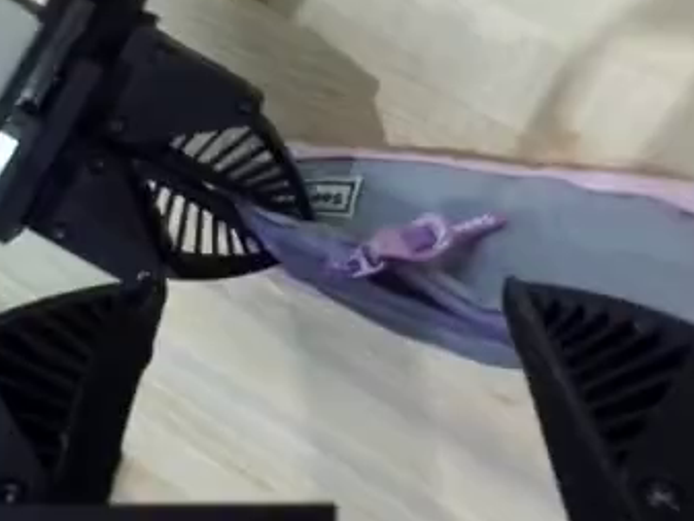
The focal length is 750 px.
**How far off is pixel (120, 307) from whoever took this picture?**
0.164 metres.

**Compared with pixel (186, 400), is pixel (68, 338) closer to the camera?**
Yes.

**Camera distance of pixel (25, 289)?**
0.477 metres.

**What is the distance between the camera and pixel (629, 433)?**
0.127 metres.

